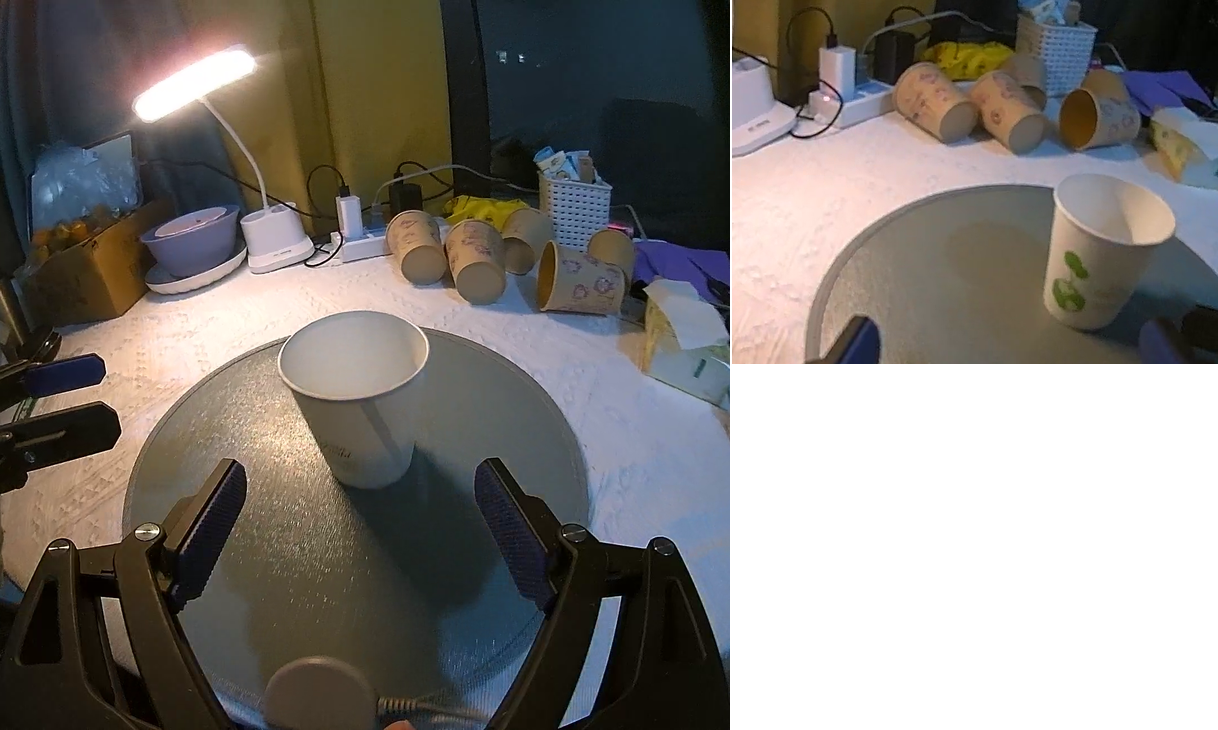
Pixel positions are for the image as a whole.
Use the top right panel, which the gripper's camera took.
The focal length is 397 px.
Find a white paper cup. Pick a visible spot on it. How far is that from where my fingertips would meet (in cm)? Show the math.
Where the fingertips would meet: at (1006, 323), depth ≈ 13.1 cm
White paper cup: at (1103, 252), depth ≈ 19.6 cm
Ahead = object depth − fingertip depth = 19.6 − 13.1 = 6.5 cm
Right of the fingertips ≈ 5.0 cm
Down from the fingertips ≈ -1.9 cm
Straight-line distance = √(ahead² + right² + down²) = √(6.5² + 5.0² + (-1.9)²) = 8.4 cm
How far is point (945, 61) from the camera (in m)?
0.514
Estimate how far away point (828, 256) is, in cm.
26.1
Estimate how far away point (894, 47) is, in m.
0.444
